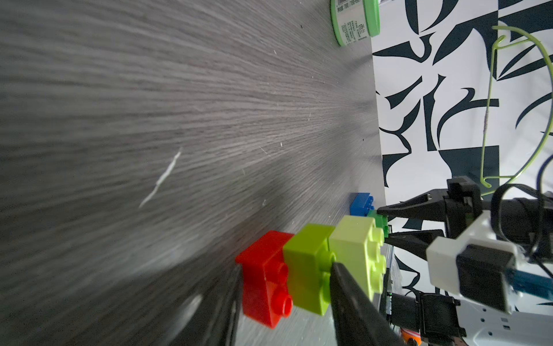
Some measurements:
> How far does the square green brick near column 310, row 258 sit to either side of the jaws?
Right 1.4 centimeters.
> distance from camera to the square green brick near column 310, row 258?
~8.7 centimeters.
